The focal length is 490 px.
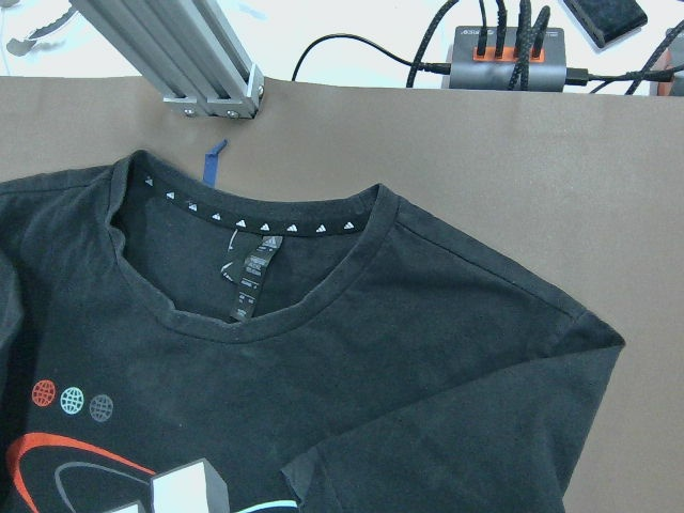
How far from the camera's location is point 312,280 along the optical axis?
327 millimetres

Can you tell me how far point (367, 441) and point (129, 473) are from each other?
158 millimetres

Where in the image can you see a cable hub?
(512,59)

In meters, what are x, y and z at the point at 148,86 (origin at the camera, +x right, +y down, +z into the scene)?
(-0.149, -0.129, 0.377)

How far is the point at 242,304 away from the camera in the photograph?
32.4 cm

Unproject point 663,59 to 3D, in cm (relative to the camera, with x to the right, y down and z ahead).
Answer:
(25.7, -15.8, 39.6)

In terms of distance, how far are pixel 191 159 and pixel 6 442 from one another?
9.19 inches

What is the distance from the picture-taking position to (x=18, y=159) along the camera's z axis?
15.29 inches

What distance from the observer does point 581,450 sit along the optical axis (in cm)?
28.2

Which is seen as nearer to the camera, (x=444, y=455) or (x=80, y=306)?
(x=444, y=455)

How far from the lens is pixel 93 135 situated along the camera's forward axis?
38.0 cm

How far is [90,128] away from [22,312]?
14.6 centimetres

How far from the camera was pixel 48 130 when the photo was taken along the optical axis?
0.389 m

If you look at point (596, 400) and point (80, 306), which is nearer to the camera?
point (596, 400)

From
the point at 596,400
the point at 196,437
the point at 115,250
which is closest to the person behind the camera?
the point at 596,400

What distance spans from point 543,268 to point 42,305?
34.7cm

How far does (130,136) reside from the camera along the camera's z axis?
1.226 feet

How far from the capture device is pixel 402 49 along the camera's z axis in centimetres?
44.0

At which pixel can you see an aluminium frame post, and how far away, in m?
[193, 55], 0.291 m
